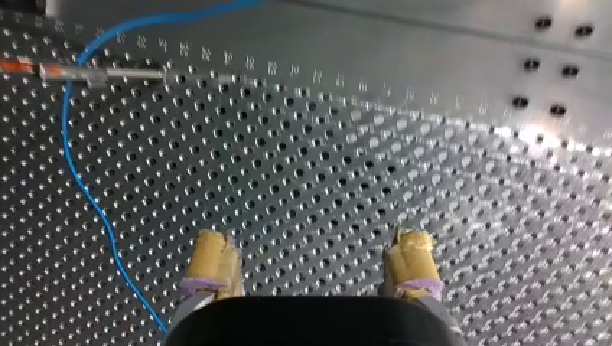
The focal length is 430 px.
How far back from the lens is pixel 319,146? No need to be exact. 0.39 meters
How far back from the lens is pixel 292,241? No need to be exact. 0.41 meters
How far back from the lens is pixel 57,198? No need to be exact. 0.43 meters
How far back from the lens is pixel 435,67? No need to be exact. 0.36 meters
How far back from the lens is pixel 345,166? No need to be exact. 0.39 meters
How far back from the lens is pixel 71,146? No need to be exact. 0.42 meters
